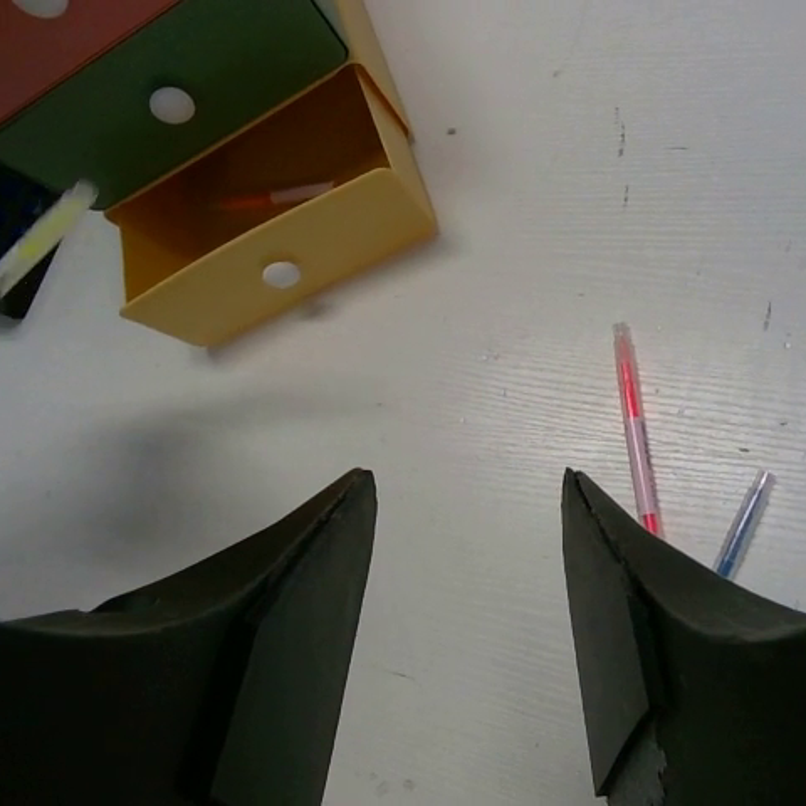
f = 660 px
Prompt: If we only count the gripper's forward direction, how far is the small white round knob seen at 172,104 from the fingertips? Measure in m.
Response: ~0.259 meters.

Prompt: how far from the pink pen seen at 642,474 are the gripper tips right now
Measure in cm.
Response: ~18.9 centimeters.

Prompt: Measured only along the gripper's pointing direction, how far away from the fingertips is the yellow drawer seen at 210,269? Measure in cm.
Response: ~21.3 centimeters.

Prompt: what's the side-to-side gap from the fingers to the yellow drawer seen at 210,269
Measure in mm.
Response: 156 millimeters left.

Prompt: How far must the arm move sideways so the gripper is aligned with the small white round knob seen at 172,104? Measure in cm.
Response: 16.6 centimeters left.

